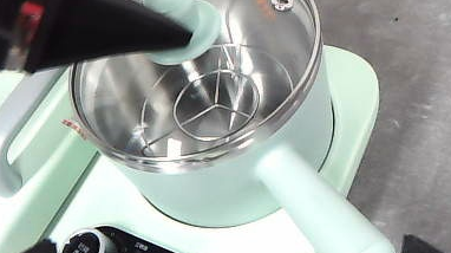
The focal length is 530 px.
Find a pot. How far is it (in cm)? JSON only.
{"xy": [234, 153], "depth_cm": 27.7}
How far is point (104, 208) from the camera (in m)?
0.379
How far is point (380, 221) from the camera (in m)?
0.376
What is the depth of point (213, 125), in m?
0.340
